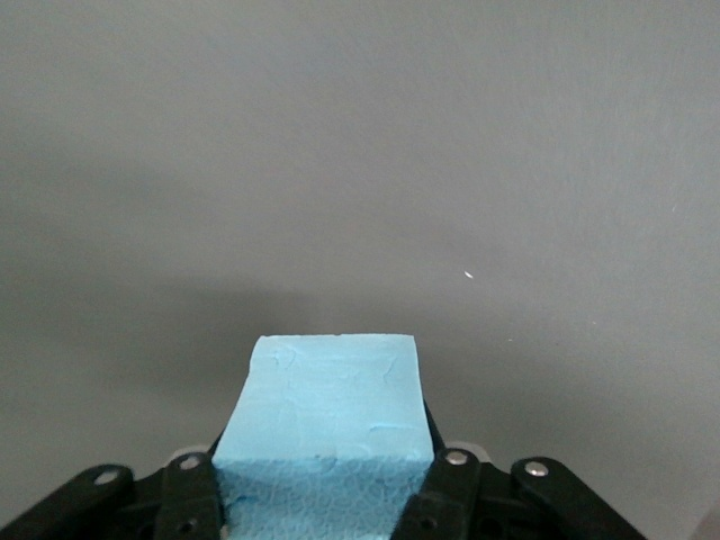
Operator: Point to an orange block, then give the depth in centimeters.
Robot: There isn't an orange block in this view.
Operator: Find a pale blue block. Give the pixel, then the depth in centimeters.
Robot: (327, 411), 12.9 cm
Operator: What's the 3D distance the spot at pixel (450, 290) to the spot at pixel (338, 234) (centimeters)?
Robot: 7.3 cm
